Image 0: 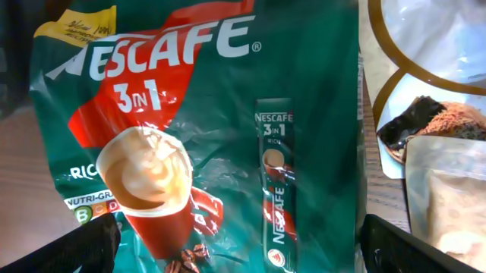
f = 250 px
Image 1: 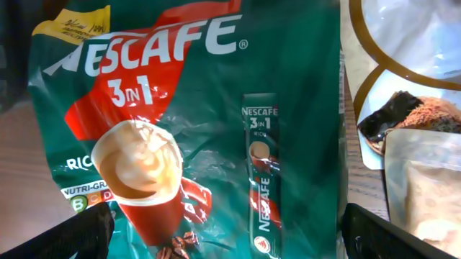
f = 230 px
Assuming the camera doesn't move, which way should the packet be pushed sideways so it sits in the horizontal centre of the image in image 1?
left
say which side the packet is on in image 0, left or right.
right
